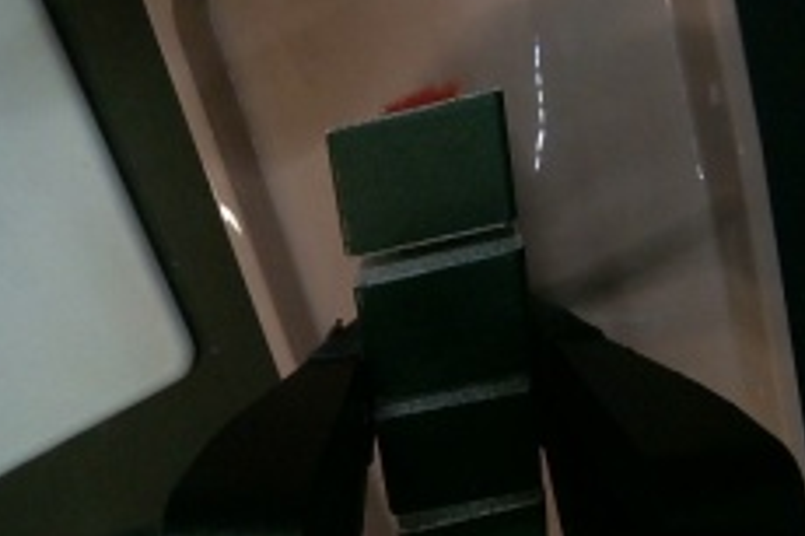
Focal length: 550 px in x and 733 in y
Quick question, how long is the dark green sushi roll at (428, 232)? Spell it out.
four centimetres
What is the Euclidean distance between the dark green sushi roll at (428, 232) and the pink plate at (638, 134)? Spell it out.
nine centimetres
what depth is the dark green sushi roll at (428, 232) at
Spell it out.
eleven centimetres
